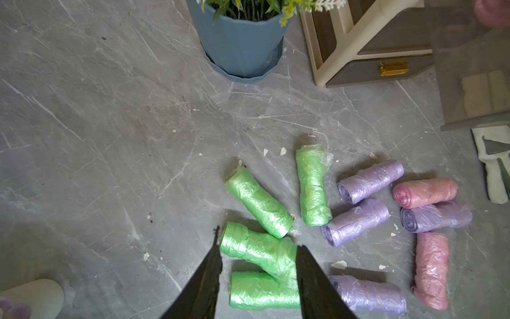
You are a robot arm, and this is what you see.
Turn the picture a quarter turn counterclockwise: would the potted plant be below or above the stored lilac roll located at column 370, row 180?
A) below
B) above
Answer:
A)
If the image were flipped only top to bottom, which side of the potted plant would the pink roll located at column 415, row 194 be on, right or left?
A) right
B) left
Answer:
A)
